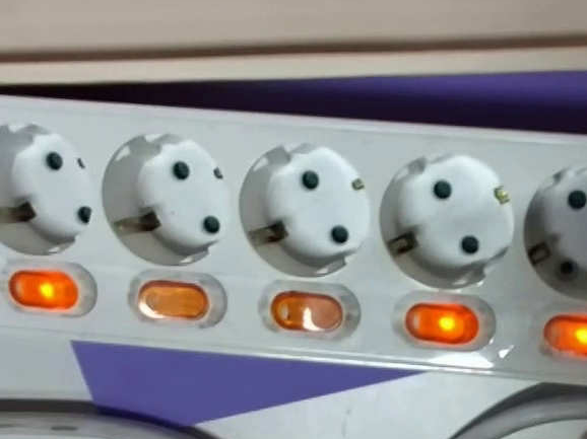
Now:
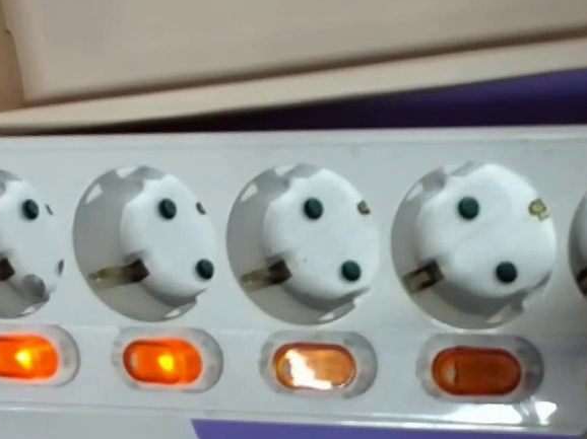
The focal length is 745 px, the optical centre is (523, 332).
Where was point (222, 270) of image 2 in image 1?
[98, 216]
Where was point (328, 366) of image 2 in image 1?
[185, 301]
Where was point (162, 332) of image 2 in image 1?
[45, 264]
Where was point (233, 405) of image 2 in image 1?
[104, 329]
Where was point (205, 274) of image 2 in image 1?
[85, 218]
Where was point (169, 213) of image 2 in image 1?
[55, 165]
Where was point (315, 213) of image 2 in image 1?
[183, 174]
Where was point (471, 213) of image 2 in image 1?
[312, 184]
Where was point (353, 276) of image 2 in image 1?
[213, 228]
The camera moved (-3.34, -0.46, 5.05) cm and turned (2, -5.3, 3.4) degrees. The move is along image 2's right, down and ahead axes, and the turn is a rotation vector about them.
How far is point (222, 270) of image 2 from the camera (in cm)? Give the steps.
Same point in image 1: (98, 216)
Lens distortion: small
Corrected for the turn = (98, 216) rotated by (-2, 5.3, -3.4) degrees = (182, 269)
Shift in x = 182 − 222 = -40 px
Pixels from centre = 182 − 523 = -341 px
Depth = (focal length × move right − pixels from centre × move ahead) ÷ shift = (745 × (-3.34) − (-341) × 5.05) ÷ (-40) = (-2488.3 − (-1722.05)) ÷ (-40) = -766.25 ÷ (-40) = 19.2 cm
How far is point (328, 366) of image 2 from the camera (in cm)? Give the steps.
Same point in image 1: (185, 301)
Lens distortion: small
Corrected for the turn = (185, 301) rotated by (-2, 5.3, -3.4) degrees = (265, 345)
Shift in x = 265 − 328 = -63 px
Pixels from centre = 265 − 523 = -258 px
Depth = (focal length × move right − pixels from centre × move ahead) ÷ shift = (745 × (-3.34) − (-258) × 5.05) ÷ (-63) = (-2488.3 − (-1302.9)) ÷ (-63) = -1185.4 ÷ (-63) = 18.8 cm
